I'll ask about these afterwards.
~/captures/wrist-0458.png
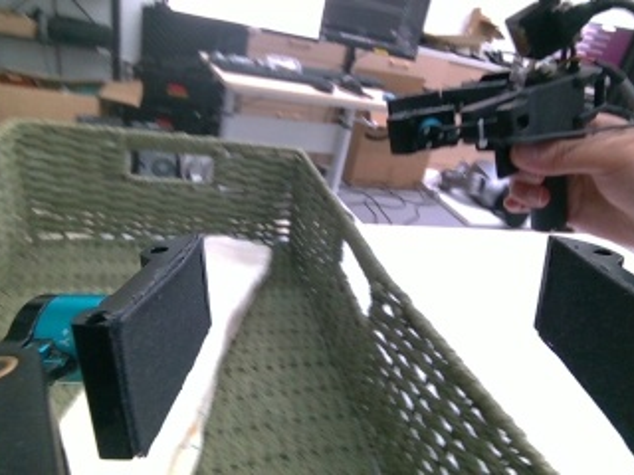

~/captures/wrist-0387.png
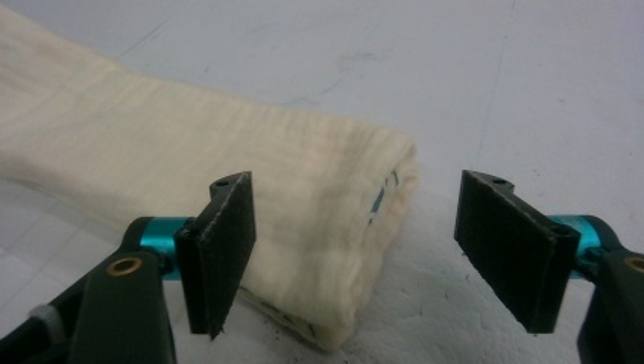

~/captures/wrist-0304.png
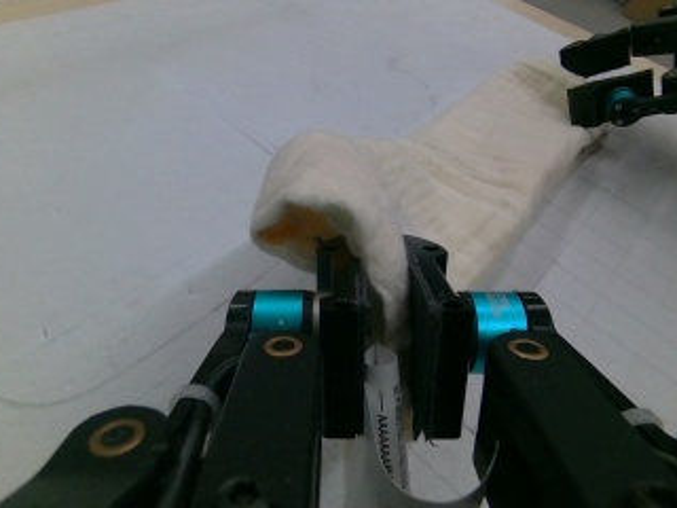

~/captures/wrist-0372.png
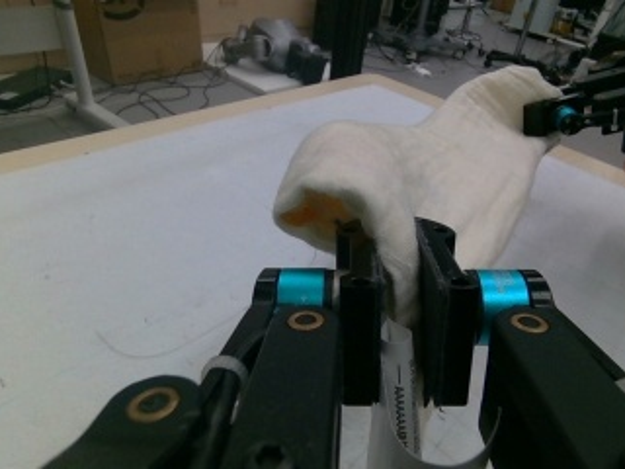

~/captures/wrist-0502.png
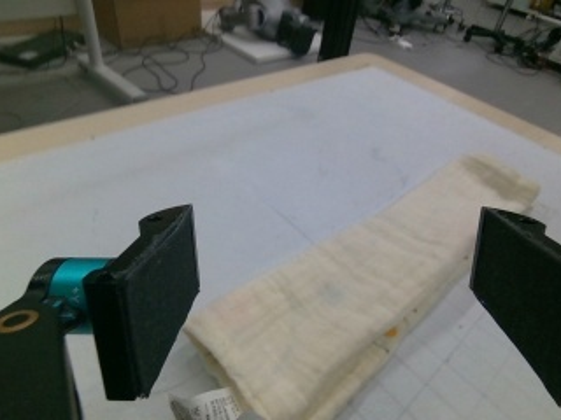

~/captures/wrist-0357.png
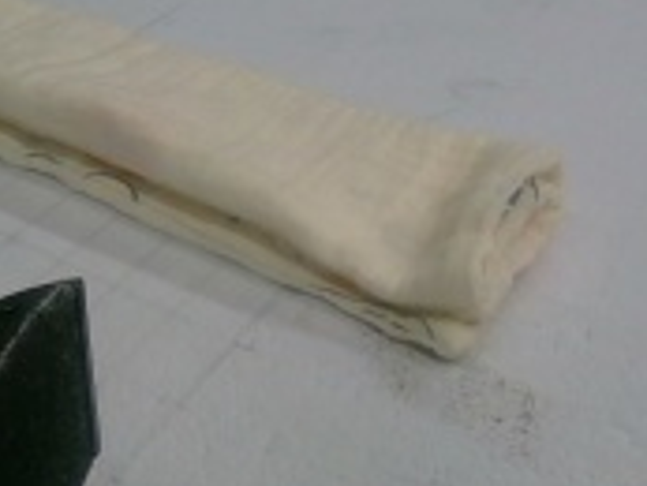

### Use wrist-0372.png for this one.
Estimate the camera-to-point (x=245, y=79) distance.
The depth is 2370mm.

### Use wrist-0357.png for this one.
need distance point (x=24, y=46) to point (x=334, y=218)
Straight line: 136mm.

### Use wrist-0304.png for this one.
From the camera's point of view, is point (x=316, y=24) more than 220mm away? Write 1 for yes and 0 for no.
1

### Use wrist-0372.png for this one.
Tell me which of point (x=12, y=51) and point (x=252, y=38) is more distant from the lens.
It's point (x=252, y=38).

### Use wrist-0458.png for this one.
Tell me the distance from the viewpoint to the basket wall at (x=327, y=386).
Maybe 323mm.

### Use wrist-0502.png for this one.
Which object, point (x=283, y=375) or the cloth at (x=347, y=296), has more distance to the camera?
the cloth at (x=347, y=296)

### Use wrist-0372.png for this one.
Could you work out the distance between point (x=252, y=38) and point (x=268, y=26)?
I get 134mm.

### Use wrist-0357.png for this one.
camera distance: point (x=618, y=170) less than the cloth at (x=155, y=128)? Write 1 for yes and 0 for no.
0

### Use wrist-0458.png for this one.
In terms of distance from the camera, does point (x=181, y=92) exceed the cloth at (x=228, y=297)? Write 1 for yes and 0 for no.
1

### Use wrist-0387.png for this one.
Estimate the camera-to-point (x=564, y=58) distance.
That's 164mm.

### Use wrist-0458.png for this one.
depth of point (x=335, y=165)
Its depth is about 2202mm.

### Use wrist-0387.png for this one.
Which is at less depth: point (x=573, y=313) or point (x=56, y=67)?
It's point (x=573, y=313).

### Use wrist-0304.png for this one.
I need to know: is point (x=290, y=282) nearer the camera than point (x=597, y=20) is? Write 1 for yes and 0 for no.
1

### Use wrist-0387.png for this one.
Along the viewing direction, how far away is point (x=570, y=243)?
It's about 62mm away.

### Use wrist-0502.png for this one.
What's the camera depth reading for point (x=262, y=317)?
Close to 202mm.

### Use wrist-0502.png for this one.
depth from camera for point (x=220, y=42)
Close to 2365mm.

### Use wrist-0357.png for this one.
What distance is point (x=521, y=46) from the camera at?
It's about 337mm away.

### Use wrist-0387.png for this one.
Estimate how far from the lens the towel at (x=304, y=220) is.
I'd say 99mm.

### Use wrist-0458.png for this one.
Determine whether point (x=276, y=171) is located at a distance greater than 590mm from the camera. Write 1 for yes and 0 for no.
0

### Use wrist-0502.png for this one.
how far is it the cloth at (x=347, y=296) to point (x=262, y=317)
I'd say 51mm.

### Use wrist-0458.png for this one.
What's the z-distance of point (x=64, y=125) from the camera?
It's 384mm away.

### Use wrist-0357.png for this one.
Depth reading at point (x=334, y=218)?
About 214mm from the camera.

